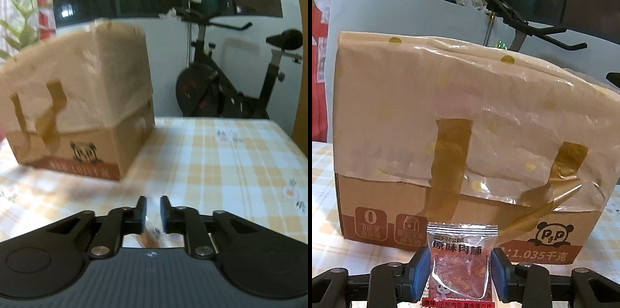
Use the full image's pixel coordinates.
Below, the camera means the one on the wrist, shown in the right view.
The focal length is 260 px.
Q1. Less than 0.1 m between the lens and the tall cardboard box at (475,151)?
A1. No.

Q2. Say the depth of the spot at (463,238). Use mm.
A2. Somewhere near 140 mm.

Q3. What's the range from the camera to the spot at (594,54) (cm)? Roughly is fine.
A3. 125 cm, roughly.

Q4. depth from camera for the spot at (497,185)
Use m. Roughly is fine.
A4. Maybe 0.24 m.

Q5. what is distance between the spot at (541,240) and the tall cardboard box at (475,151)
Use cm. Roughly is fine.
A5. That's roughly 13 cm.

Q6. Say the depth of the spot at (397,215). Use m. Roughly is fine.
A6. The camera is 0.25 m from the spot at (397,215).

